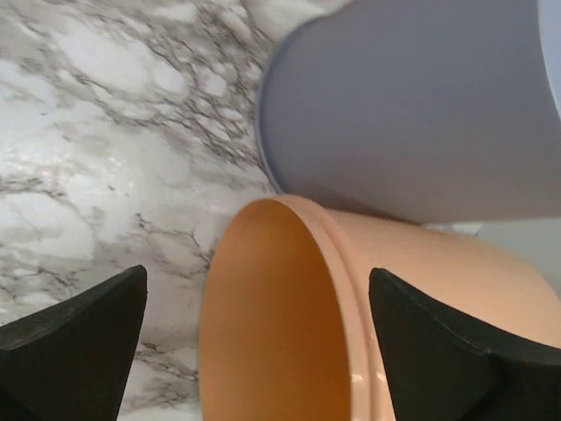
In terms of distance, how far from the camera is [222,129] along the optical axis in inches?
15.44

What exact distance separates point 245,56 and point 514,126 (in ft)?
0.892

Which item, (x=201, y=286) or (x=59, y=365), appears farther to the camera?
(x=201, y=286)

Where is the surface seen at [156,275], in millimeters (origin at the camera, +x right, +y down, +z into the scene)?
(-116, 61, 364)

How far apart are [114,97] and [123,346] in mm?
288

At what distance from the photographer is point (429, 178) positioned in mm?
285

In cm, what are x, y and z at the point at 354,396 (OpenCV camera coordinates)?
(3.4, 8.7, 17.9)

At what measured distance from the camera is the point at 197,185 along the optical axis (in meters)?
0.382

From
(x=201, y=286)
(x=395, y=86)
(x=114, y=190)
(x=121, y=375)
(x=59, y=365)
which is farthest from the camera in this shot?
(x=201, y=286)

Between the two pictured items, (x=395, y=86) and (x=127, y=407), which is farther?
(x=127, y=407)

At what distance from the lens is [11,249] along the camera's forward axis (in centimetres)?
31.6

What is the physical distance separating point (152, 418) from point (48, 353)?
0.334 metres

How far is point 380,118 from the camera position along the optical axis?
0.943 ft

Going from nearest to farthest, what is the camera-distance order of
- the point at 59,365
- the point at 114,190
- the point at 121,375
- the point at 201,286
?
1. the point at 59,365
2. the point at 121,375
3. the point at 114,190
4. the point at 201,286

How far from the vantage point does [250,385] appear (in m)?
0.335

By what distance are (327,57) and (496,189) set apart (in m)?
0.175

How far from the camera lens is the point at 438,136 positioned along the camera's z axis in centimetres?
25.4

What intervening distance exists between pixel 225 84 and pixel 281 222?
0.173m

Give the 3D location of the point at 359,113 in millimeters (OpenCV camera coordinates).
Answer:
(60, -74, 305)

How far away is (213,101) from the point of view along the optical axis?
1.275ft

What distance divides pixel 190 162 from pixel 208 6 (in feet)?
0.506

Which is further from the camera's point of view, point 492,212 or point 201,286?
point 201,286

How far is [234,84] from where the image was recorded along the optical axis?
1.305 ft
